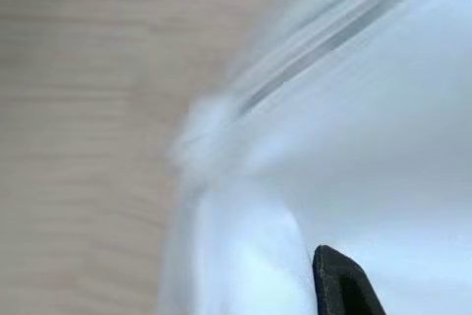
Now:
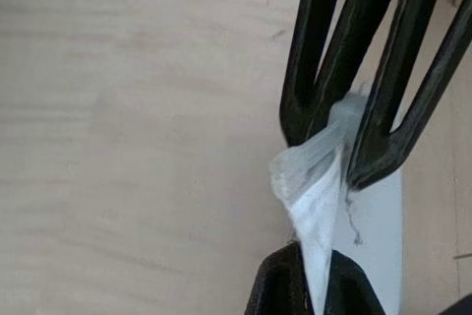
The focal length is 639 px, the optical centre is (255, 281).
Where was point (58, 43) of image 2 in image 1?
[95, 28]
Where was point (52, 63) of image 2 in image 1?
[90, 46]
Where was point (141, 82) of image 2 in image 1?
[176, 63]
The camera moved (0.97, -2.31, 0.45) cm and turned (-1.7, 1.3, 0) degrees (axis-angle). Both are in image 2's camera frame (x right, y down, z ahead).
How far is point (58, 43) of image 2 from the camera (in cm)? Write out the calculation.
Match in image 1: (95, 28)
Lens distortion: small
Corrected for the turn = (95, 28) rotated by (1.7, -1.3, 0) degrees = (77, 4)
Disparity in y = 4 - 43 = -39 px
Pixels from centre = 4 - 281 = -277 px
Depth = (focal length · move down - pixels from centre · move ahead) / disparity = (639 · (-2.31) - (-277) · 0.45) / (-39) = (-1476.09 - (-124.65)) / (-39) = -1351.44 / (-39) = 34.7 cm
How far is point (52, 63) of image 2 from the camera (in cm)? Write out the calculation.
Match in image 1: (90, 46)
Lens distortion: small
Corrected for the turn = (90, 46) rotated by (1.7, -1.3, 0) degrees = (72, 23)
Disparity in y = 23 - 63 = -40 px
Pixels from centre = 23 - 281 = -258 px
Depth = (focal length · move down - pixels from centre · move ahead) / disparity = (639 · (-2.31) - (-258) · 0.45) / (-40) = (-1476.09 - (-116.1)) / (-40) = -1359.99 / (-40) = 34.0 cm
